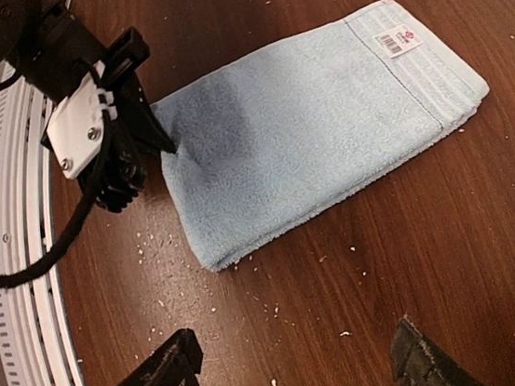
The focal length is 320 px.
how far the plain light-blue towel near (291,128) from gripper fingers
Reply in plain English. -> The gap between the jaw tips and the plain light-blue towel is about 8 inches.
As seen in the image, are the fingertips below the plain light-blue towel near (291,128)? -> Yes.
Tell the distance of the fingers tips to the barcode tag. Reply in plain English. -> Measured from the fingertips, the barcode tag is 12 inches away.
